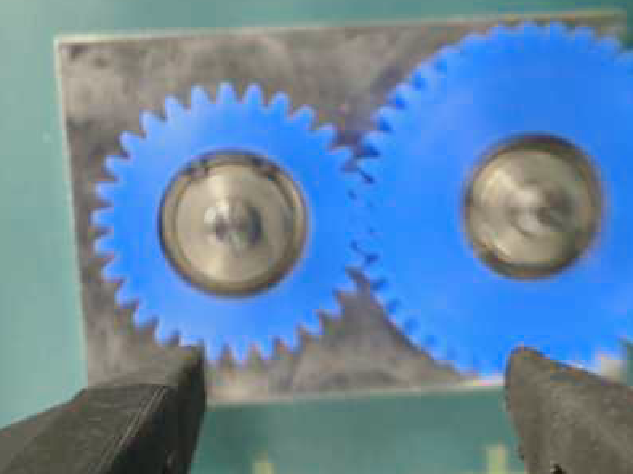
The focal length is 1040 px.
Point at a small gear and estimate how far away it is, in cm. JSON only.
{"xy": [231, 223], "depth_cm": 22.5}
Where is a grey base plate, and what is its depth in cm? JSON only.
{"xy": [96, 80], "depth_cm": 27.0}
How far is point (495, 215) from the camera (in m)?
0.240
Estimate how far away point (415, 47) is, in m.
0.272
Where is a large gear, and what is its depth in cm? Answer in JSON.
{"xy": [529, 208], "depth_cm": 23.3}
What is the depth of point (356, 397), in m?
0.312
